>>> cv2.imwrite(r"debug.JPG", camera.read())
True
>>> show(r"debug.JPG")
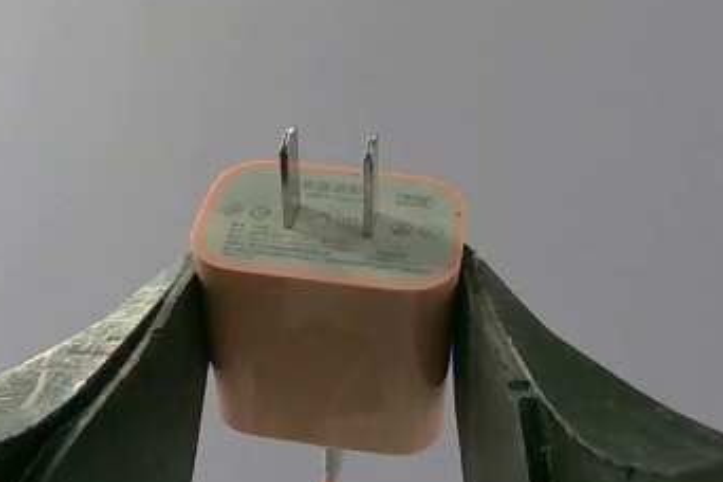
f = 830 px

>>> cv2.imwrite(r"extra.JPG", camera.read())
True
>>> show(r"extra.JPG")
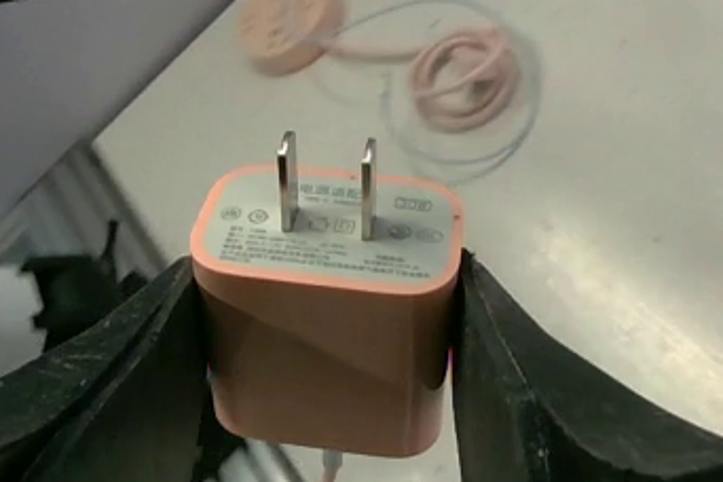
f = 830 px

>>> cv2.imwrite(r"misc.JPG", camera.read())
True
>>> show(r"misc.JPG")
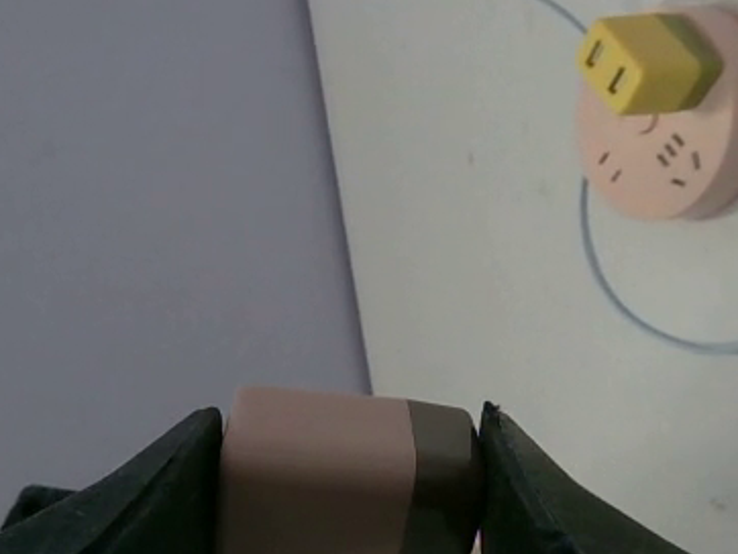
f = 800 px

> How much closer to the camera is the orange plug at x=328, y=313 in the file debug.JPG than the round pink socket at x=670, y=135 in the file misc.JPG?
24.7 cm
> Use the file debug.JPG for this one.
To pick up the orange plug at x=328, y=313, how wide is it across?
3.8 cm
